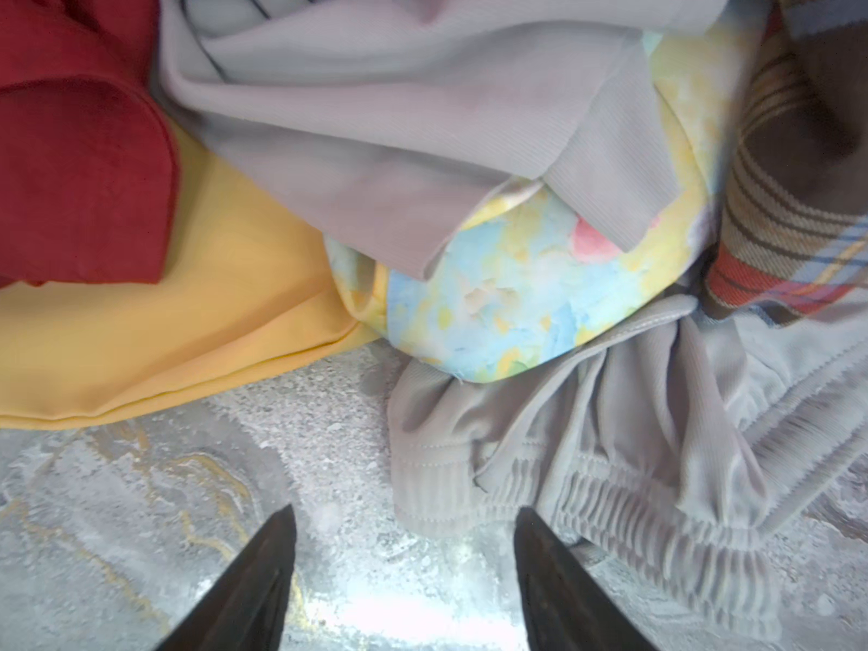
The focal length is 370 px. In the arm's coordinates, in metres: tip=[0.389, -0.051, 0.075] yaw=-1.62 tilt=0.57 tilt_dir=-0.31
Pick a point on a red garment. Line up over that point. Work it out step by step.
Red garment: pixel (34, 154)
Where the gripper would land: (377, 459)
Offset right in the picture: about -0.108 m
Offset up in the picture: about 0.099 m
Picture right, in the arm's axes = (cos(yaw), sin(yaw)) = (cos(-1.62), sin(-1.62)) = (-0.049, -0.999)
Picture up, in the arm's axes = (-sin(yaw), cos(yaw)) = (0.999, -0.049)
Move = offset right * picture right + offset up * picture up = -0.108 * (-0.049, -0.999) + 0.099 * (0.999, -0.049) = (0.104, 0.103) m
Goal = tip + move = (0.389, -0.051) + (0.104, 0.103) = (0.493, 0.052) m
Length of the move = sqrt(0.104^2 + 0.103^2) = 0.146 m
Lined up already (within 0.02 m)? 0.146 >= 0.02, so no
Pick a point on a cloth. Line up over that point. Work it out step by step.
Cloth: pixel (830, 170)
Where the gripper would land: (377, 459)
Offset right in the picture: about 0.112 m
Offset up in the picture: about 0.088 m
Picture right, in the arm's axes = (cos(yaw), sin(yaw)) = (cos(-1.62), sin(-1.62)) = (-0.049, -0.999)
Picture up, in the arm's axes = (-sin(yaw), cos(yaw)) = (0.999, -0.049)
Move = offset right * picture right + offset up * picture up = 0.112 * (-0.049, -0.999) + 0.088 * (0.999, -0.049) = (0.082, -0.116) m
Goal = tip + move = (0.389, -0.051) + (0.082, -0.116) = (0.471, -0.167) m
Length of the move = sqrt(0.082^2 + (-0.116)^2) = 0.142 m
Lined up already (within 0.02 m)? 0.142 >= 0.02, so no
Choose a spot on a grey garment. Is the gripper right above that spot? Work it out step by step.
Grey garment: pixel (675, 437)
Where the gripper would land: (377, 459)
Offset right in the picture: about 0.108 m
Offset up in the picture: about 0.012 m
Picture right, in the arm's axes = (cos(yaw), sin(yaw)) = (cos(-1.62), sin(-1.62)) = (-0.049, -0.999)
Picture up, in the arm's axes = (-sin(yaw), cos(yaw)) = (0.999, -0.049)
Move = offset right * picture right + offset up * picture up = 0.108 * (-0.049, -0.999) + 0.012 * (0.999, -0.049) = (0.007, -0.108) m
Goal = tip + move = (0.389, -0.051) + (0.007, -0.108) = (0.396, -0.159) m
Length of the move = sqrt(0.007^2 + (-0.108)^2) = 0.108 m
Lined up (within 0.02 m)? 0.108 >= 0.02, so no
